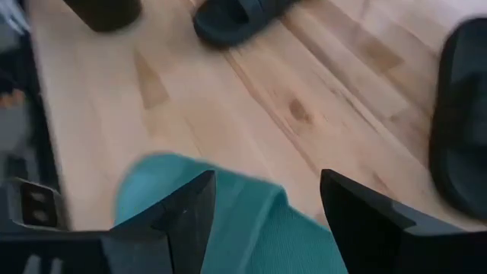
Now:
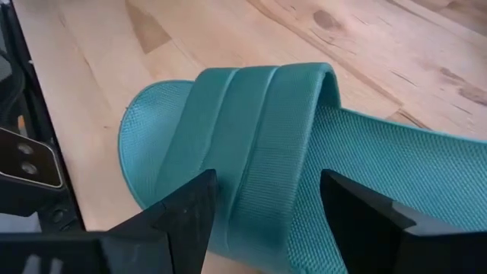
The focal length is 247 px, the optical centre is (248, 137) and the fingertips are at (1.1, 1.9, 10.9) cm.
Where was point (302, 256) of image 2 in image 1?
out of view
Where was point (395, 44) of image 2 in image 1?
[345, 145]
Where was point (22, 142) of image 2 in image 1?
[36, 190]
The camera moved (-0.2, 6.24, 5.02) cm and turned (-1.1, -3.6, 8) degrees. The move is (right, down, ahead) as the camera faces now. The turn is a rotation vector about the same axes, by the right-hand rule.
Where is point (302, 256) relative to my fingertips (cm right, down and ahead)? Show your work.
Match in image 1: out of view, so can't triangulate
Depth ≈ 11.2 cm
Right of the camera = (x - centre x) · depth / focal length = (302 - 248) · 11.2 / 247 = 2.4 cm
Down from the camera = (y - centre y) · depth / focal length = (256 - 137) · 11.2 / 247 = 5.4 cm
Offset = (right, down, depth) - fingertips = (2.4, 5.4, 11.2) - (1.1, 1.9, 10.9) = (1.3, 3.5, 0.3) cm
Would the fingertips close on that exact spot? no
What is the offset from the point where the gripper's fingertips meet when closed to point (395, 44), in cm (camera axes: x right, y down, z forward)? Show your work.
Match in image 1: (345, 145)
Lens distortion: small
Without the rotation = (345, 145) rotated by (1.1, 3.6, -8) degrees = (363, 125)
Disparity in y = 125 - 44 = 81 px
Pixels from centre = 125 - 137 = -12 px
Depth = (focal length · move down - pixels from centre · move ahead) / disparity = (247 · 6.24 - (-12) · 5.02) / 81 = (1541.28 - (-60.24)) / 81 = 1601.52 / 81 = 19.8 cm
Right of the camera = (x - centre x) · depth / focal length = (395 - 248) · 19.8 / 247 = 11.8 cm
Down from the camera = (y - centre y) · depth / focal length = (44 - 137) · 19.8 / 247 = -7.5 cm
Offset = (right, down, depth) - fingertips = (11.8, -7.5, 19.8) - (1.1, 1.9, 10.9) = (10.7, -9.4, 8.9) cm
Would the fingertips close on that exact spot? no
